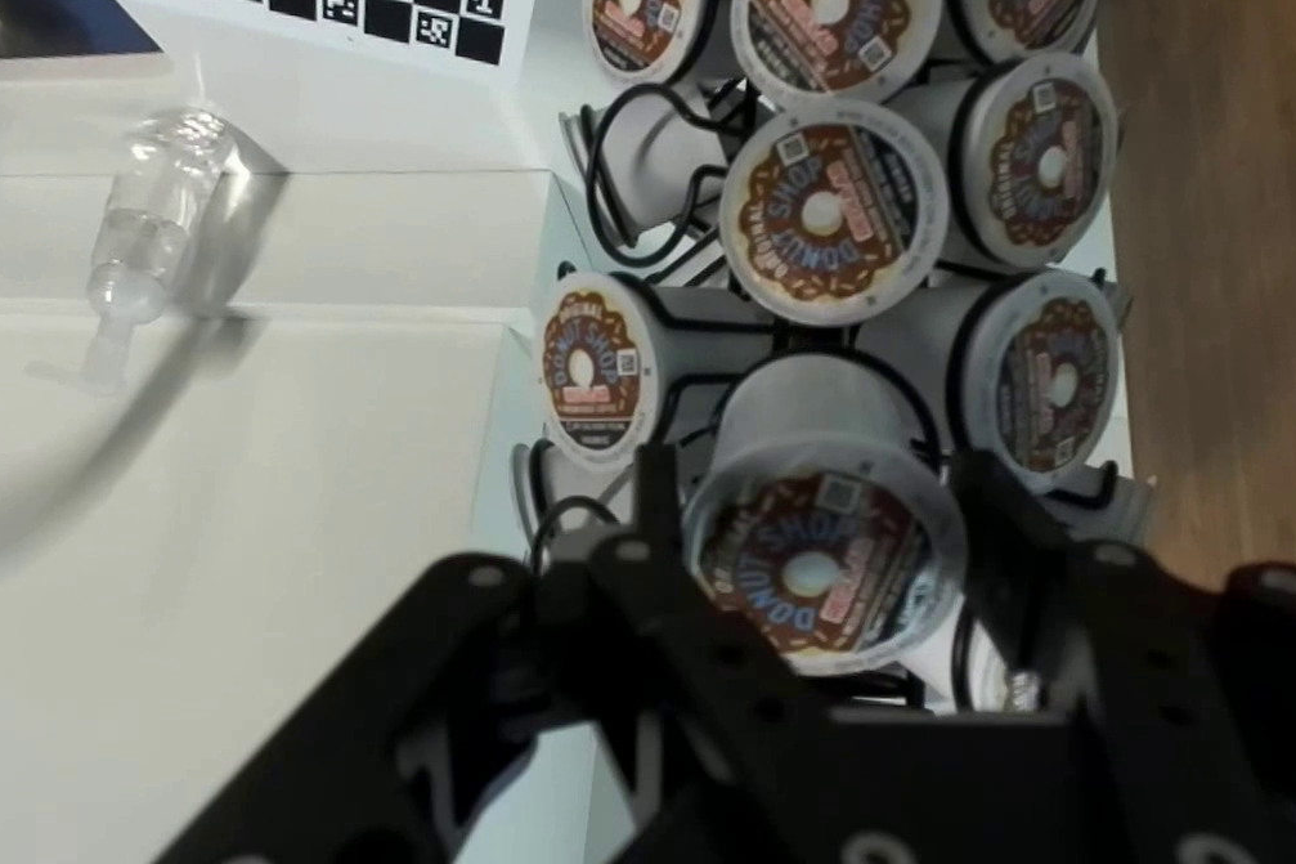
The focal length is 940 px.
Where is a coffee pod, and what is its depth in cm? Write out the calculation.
Location: (835, 5)
Endpoints: (731, 22), (938, 22)
Apparent size = 938 - 731 = 207 px
Real size: about 4.9 cm
Distance from the camera = focal length * real size / apparent size = 940 * 4.9 / 207 = 22.3 cm
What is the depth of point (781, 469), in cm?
14.7
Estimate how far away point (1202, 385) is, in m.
0.332
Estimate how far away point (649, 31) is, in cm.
26.5
